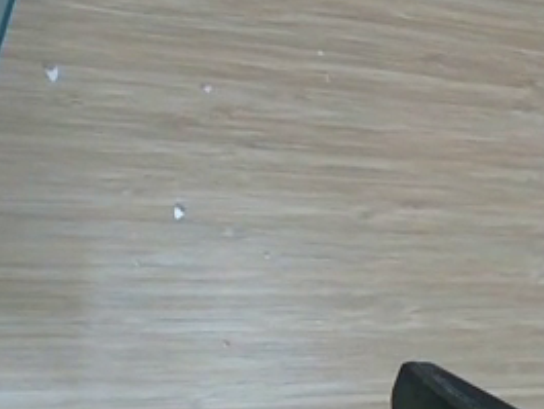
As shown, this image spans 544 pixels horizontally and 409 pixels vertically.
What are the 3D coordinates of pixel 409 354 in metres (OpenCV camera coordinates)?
(0.064, 0.071, 0.387)

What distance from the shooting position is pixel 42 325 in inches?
12.31

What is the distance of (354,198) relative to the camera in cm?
37.6

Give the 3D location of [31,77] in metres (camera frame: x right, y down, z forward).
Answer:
(-0.095, -0.050, 0.315)

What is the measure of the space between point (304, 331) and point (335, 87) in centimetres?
11.0

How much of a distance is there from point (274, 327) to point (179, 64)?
120mm

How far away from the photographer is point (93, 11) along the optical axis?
32.7 cm

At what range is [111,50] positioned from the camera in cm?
32.9

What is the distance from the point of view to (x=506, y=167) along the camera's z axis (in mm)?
413

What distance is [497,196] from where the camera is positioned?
410 millimetres

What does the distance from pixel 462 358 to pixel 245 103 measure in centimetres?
16.4

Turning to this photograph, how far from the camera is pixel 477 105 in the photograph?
406 mm

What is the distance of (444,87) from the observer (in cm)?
39.8

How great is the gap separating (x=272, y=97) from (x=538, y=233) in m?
0.159

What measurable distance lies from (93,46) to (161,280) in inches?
3.91

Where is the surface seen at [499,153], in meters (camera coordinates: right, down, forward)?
(0.110, -0.024, 0.411)

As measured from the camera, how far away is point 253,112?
1.166 ft

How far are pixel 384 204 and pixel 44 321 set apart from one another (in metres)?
0.165
